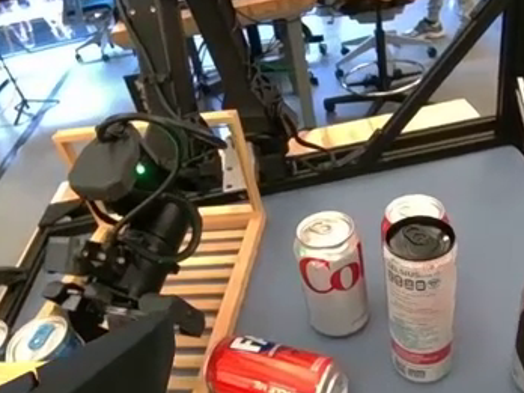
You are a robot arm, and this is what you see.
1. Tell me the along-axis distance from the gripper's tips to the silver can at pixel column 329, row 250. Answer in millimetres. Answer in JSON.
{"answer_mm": 314}
